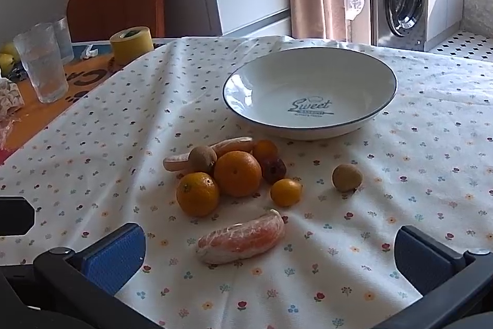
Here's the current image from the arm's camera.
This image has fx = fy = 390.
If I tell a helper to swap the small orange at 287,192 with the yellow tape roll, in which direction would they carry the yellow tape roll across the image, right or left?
Right
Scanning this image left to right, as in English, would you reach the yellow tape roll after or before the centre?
Before
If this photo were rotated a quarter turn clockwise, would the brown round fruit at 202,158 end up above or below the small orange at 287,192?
Above
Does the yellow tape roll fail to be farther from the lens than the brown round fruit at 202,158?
No
